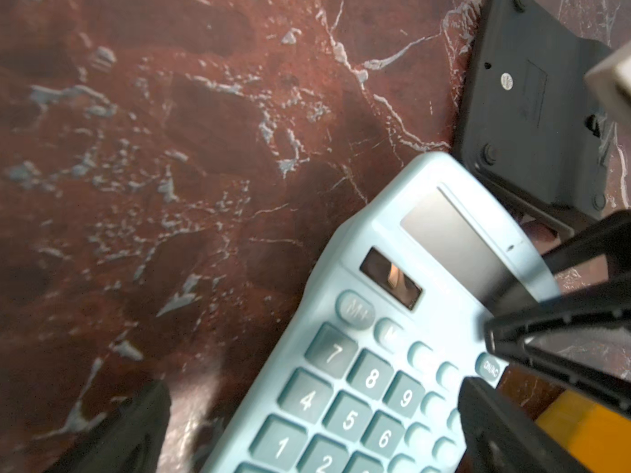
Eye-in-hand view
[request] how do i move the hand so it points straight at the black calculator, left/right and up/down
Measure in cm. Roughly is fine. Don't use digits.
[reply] right by thirteen centimetres, up by seven centimetres
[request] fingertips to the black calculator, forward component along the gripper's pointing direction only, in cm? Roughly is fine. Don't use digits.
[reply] thirteen centimetres
